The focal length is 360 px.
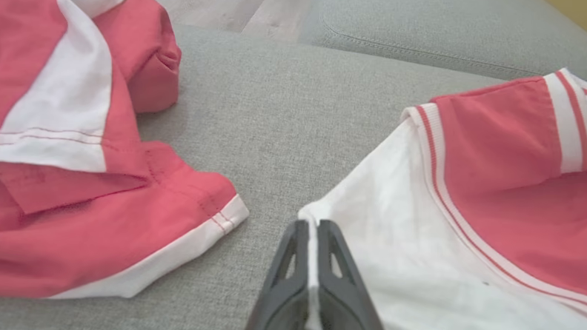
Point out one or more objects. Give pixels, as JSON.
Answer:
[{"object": "white sleeve", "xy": [429, 274]}]

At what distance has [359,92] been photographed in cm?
28.7

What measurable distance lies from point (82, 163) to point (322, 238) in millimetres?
115

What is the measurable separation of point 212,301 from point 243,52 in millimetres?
244

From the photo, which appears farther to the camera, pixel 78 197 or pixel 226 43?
pixel 226 43

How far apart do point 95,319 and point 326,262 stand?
9.9 cm

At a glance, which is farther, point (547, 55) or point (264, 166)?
point (547, 55)

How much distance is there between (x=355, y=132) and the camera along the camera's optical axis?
0.24 metres

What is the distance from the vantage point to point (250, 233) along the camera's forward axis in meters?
0.17

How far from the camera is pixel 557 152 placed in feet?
0.57

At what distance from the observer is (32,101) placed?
16.6cm

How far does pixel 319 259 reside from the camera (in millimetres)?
85

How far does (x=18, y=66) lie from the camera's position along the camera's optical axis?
0.585ft

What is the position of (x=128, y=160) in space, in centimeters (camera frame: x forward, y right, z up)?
(16.6, -7.3, 0.2)

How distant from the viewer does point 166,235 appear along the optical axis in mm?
144

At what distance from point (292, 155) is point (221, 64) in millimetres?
133

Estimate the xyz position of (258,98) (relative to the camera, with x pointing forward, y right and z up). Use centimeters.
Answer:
(26.1, -2.4, 4.6)

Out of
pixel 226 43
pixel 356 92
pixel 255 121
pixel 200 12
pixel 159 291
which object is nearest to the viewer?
pixel 159 291
